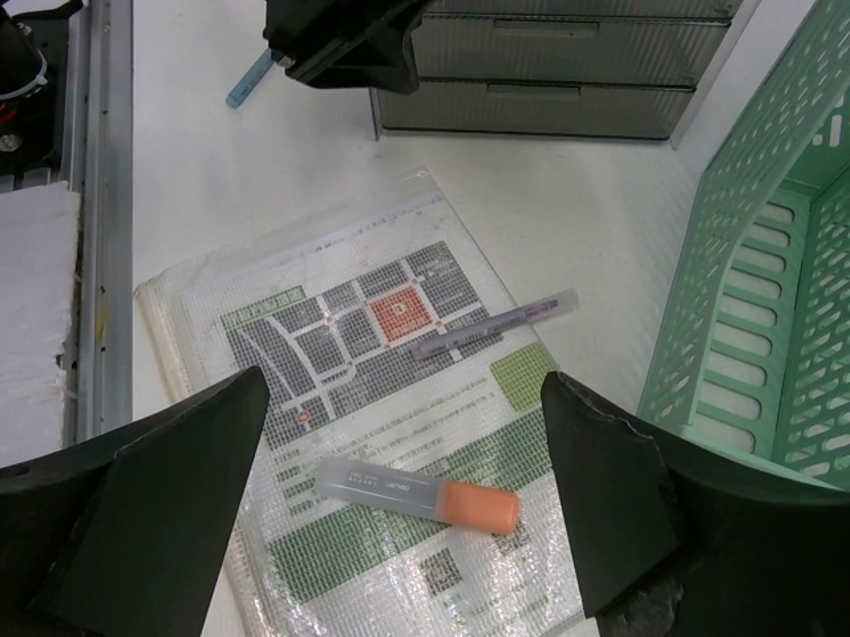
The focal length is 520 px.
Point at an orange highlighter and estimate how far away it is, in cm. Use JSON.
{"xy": [488, 510], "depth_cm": 28.9}
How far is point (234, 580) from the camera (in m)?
0.292
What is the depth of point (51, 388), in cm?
34.7
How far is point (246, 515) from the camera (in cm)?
30.7
